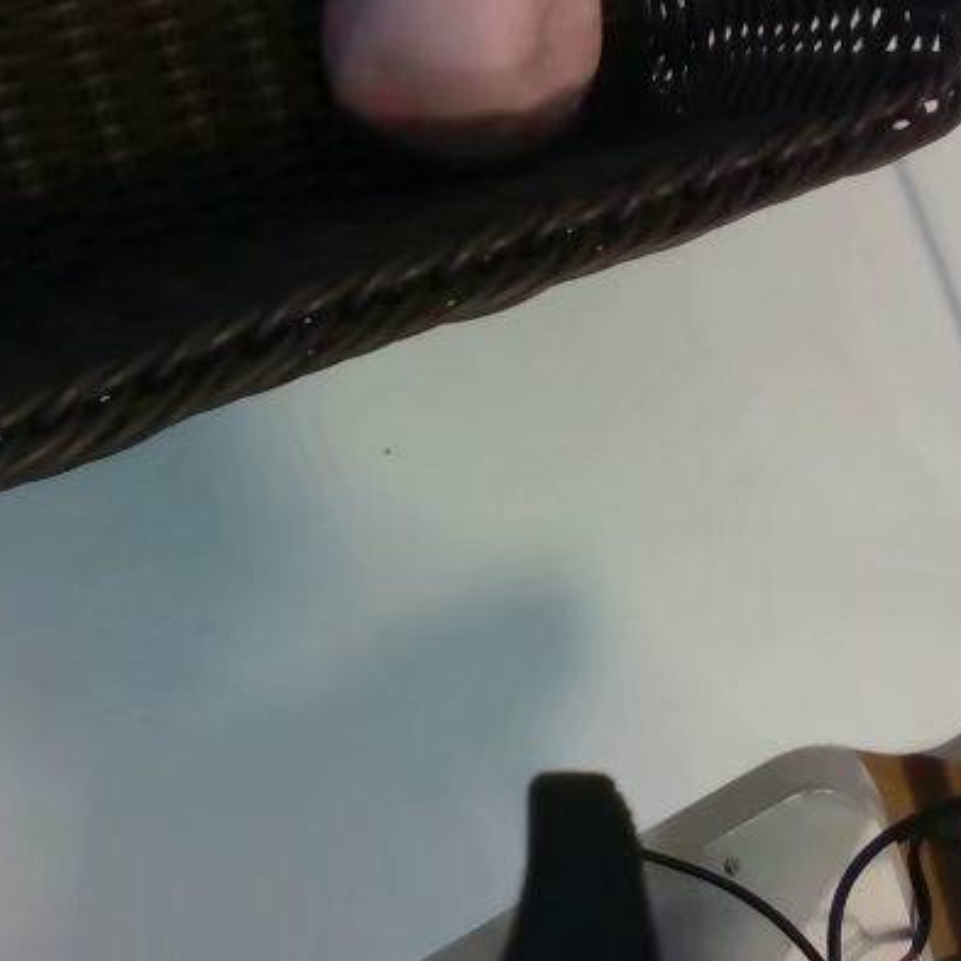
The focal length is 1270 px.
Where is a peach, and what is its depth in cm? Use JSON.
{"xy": [463, 6], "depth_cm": 30.0}
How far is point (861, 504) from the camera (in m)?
0.414
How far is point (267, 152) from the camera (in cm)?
32.5
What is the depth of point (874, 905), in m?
0.426
